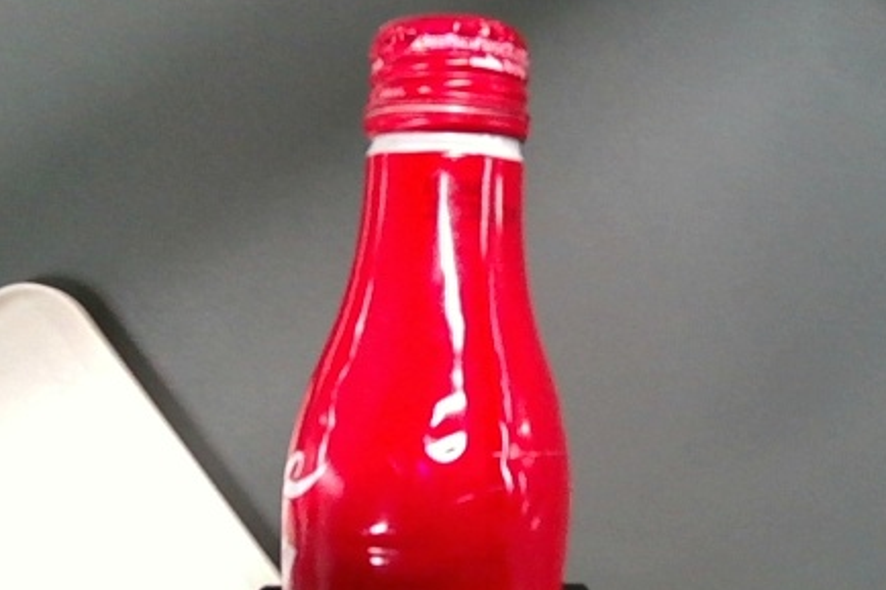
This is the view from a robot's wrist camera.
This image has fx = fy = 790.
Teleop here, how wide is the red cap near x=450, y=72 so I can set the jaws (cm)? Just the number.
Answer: 2.4
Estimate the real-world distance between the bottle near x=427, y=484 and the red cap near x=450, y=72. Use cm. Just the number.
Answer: 6.1
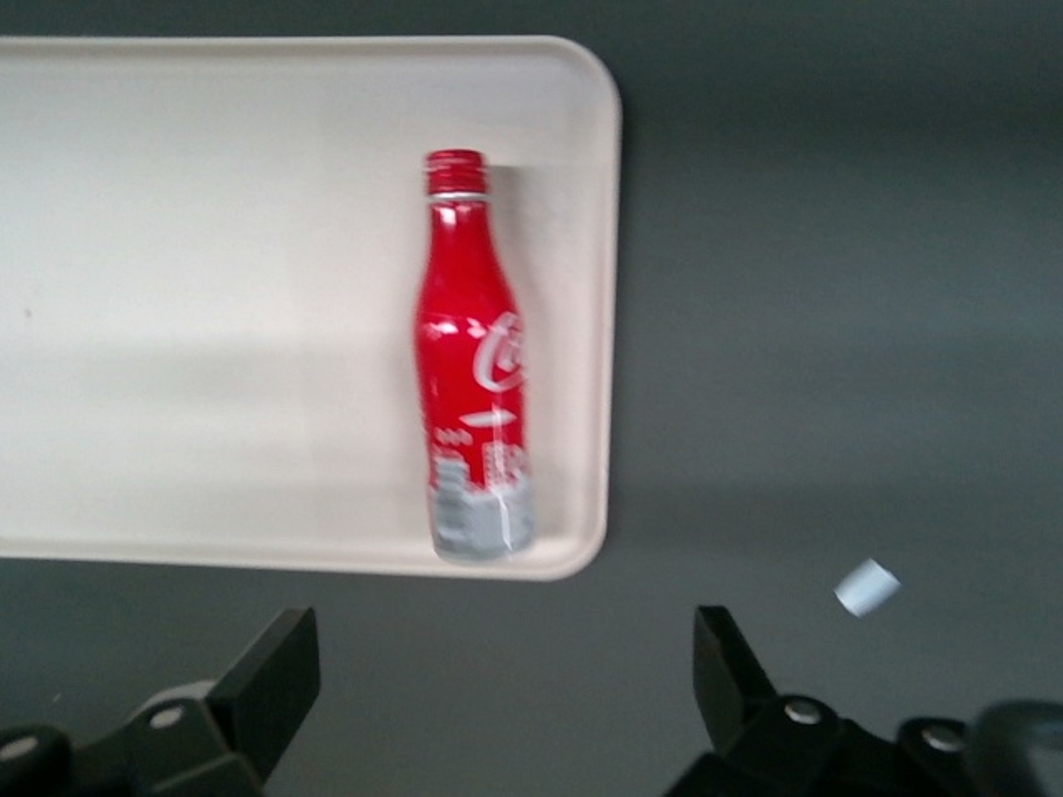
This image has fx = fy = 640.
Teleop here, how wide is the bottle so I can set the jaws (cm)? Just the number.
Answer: 4.9
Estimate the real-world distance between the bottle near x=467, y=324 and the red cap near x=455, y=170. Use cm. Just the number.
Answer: 6.9
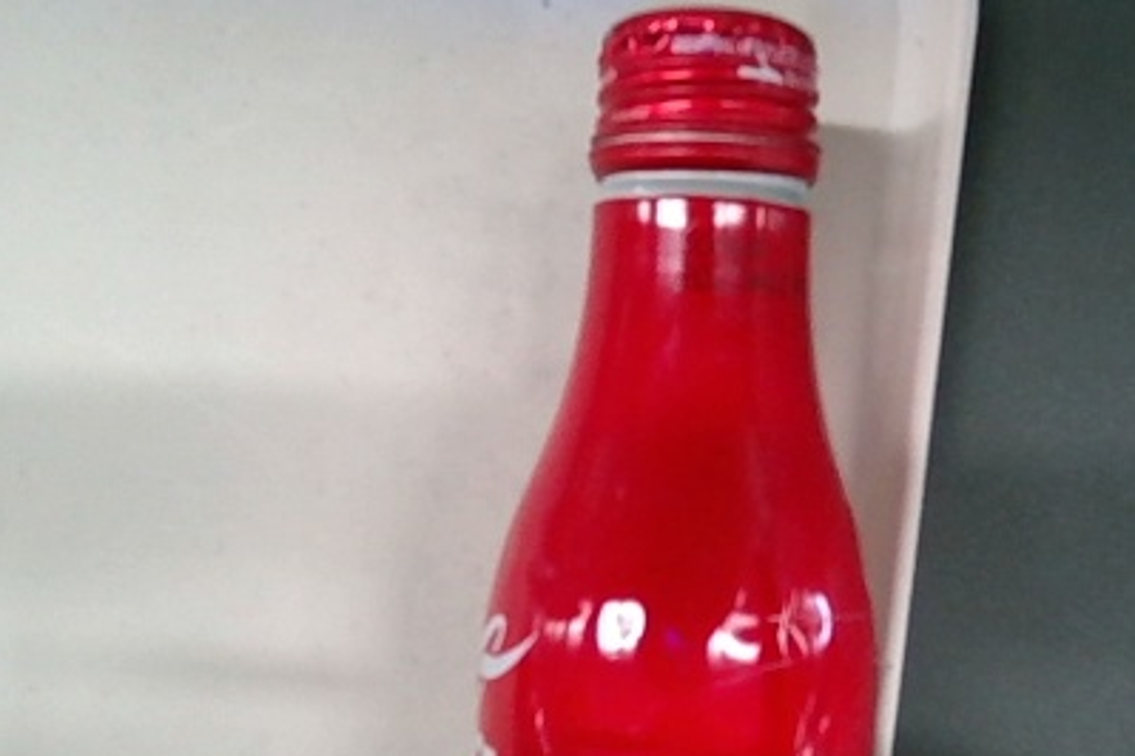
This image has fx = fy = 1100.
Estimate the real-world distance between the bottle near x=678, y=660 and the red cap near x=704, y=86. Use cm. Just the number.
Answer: 6.1
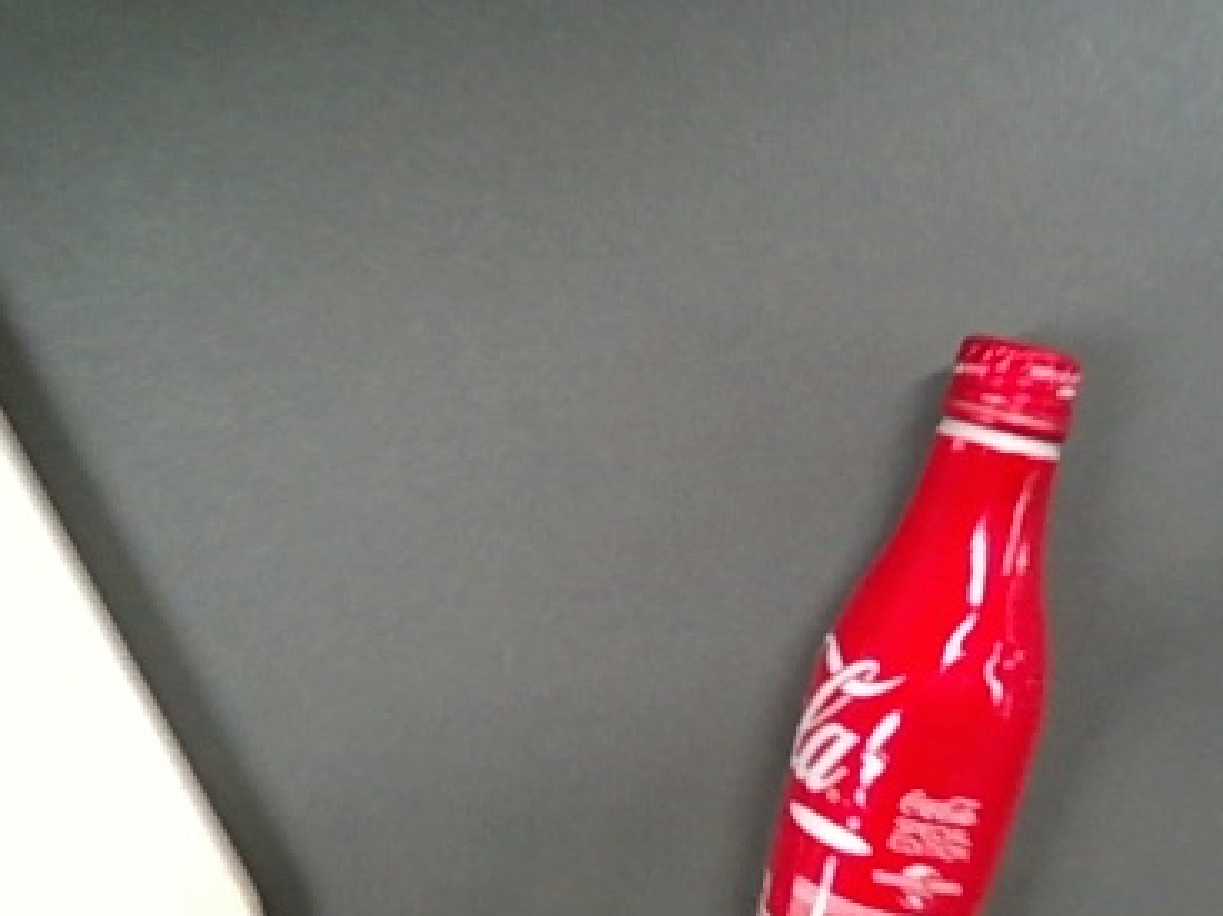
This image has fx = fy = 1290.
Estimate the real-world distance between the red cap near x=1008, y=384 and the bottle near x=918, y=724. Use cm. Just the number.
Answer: 7.4
